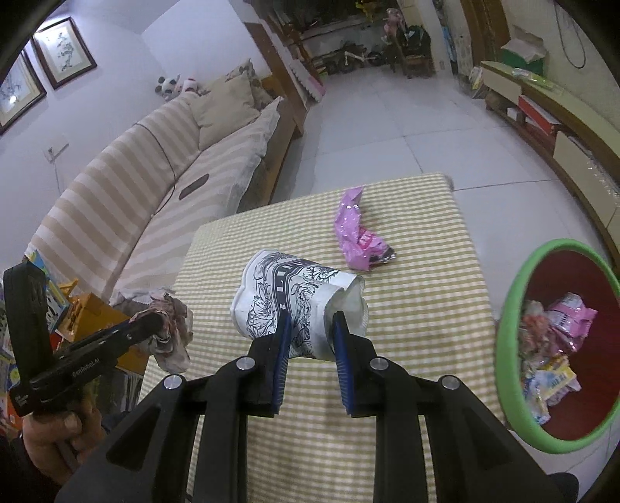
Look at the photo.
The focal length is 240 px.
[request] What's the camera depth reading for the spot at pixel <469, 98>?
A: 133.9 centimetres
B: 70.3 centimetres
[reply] A: 133.9 centimetres
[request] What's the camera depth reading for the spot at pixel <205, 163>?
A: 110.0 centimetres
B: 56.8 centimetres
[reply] A: 110.0 centimetres
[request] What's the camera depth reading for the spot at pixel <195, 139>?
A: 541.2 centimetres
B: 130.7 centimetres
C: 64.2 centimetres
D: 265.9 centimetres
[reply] B: 130.7 centimetres
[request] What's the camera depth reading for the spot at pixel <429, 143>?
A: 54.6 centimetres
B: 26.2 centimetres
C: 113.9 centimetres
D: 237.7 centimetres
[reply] C: 113.9 centimetres
